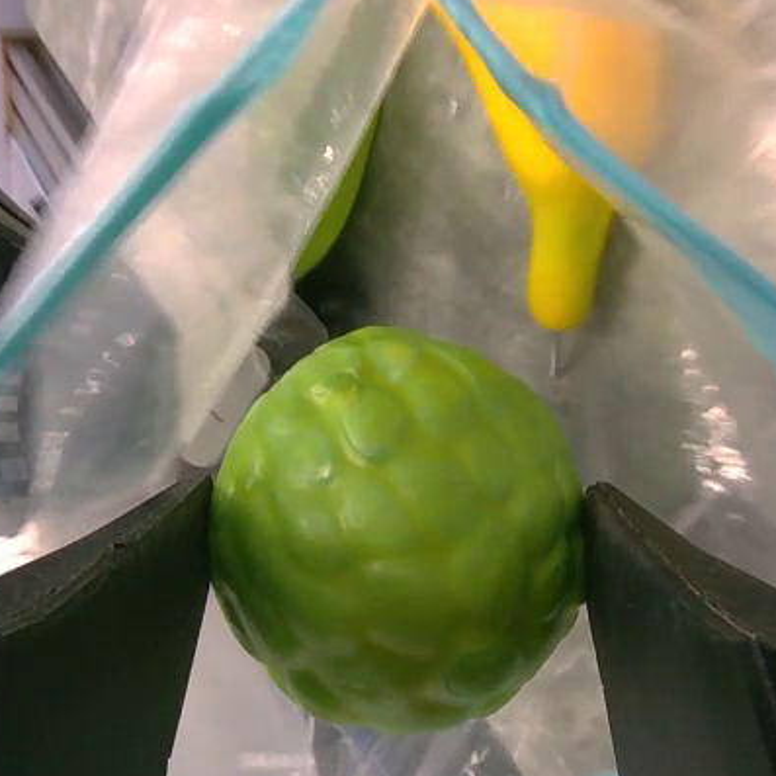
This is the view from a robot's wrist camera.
Query: In which direction, rightward or leftward from the camera, would a sideways sweep of the yellow banana bring it into contact with the green fruit @ (397, 534)? Answer in JSON.
Result: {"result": "leftward"}
Query: If image x increased to the left instead, would the x of the green fruit @ (397, 534) minus the x of the yellow banana be negative or positive? Answer in JSON.
Result: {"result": "positive"}
Query: If objects were handed over in order from the top of the image to the bottom, which of the yellow banana or the green fruit @ (397, 534) would be handed over last? Answer in JSON.
Result: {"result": "the green fruit"}
Query: If the robot collected items in top-down order as shown in the photo, which of the yellow banana or the green fruit @ (397, 534) would be collected later? Answer in JSON.
Result: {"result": "the green fruit"}
